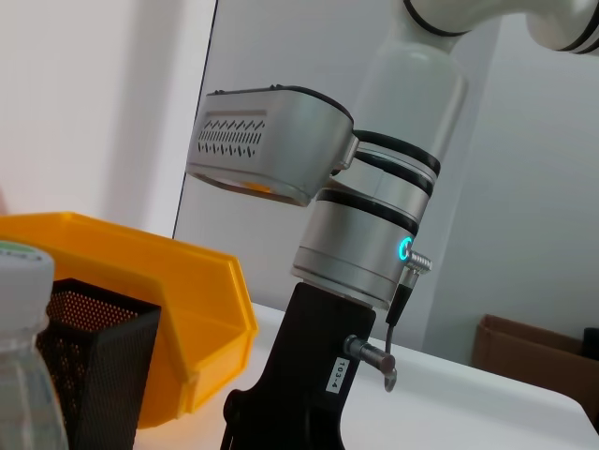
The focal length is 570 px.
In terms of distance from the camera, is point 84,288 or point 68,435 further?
point 84,288

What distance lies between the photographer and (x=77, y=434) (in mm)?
312

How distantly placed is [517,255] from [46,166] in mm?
2570

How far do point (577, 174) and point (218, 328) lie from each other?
8.516 ft

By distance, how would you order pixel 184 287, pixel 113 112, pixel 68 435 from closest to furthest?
pixel 68 435 → pixel 184 287 → pixel 113 112

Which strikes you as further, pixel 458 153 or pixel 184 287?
pixel 458 153

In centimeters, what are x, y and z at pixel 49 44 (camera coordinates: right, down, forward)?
(-22.8, -17.2, 54.0)

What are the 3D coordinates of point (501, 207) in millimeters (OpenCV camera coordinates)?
(999, -96, 2755)

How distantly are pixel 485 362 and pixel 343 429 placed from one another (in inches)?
87.26

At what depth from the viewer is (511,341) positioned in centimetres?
247.9

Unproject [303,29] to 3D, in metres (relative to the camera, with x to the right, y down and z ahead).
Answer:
(0.015, -0.288, 0.833)

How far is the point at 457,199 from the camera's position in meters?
0.820

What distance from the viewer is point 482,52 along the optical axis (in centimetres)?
79.9

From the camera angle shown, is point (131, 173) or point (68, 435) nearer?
point (68, 435)

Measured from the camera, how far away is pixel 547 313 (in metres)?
2.778

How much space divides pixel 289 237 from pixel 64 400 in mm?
572

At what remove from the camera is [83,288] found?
388 mm

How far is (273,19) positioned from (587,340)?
2.434m

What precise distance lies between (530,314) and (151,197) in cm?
245.0

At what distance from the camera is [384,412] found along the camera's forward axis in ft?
1.838

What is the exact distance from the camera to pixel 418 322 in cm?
84.0

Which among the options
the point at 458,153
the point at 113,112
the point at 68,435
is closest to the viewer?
the point at 68,435

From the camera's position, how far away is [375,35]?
0.815 meters
